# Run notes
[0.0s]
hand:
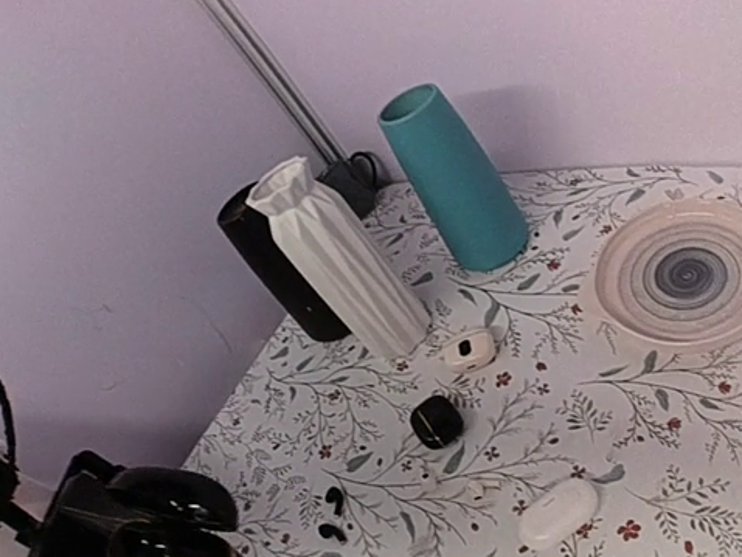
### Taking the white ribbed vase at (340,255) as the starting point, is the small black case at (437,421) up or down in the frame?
Down.

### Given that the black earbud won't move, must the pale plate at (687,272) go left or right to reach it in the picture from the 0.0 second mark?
Left.

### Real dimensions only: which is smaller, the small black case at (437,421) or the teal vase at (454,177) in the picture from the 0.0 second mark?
The small black case.

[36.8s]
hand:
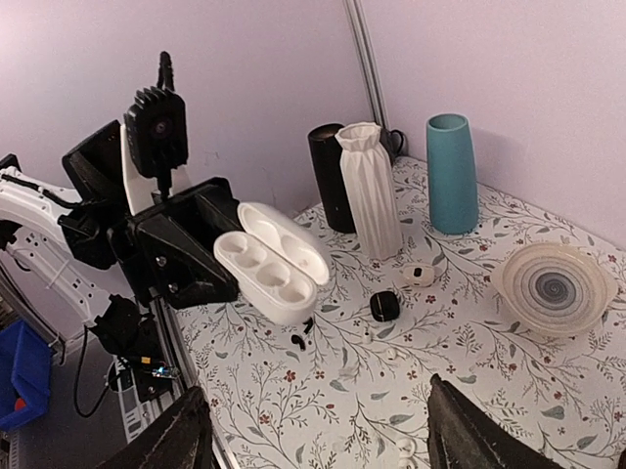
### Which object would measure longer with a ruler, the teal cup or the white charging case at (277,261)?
The teal cup.

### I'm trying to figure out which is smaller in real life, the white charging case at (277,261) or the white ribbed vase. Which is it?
The white charging case.

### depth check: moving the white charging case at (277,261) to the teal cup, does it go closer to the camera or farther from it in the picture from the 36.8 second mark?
Farther.

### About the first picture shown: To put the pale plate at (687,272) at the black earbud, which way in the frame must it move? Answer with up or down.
Down.

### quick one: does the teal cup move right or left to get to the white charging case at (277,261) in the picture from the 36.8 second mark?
Left.

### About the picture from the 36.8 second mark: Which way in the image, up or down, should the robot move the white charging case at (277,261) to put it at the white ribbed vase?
Up.

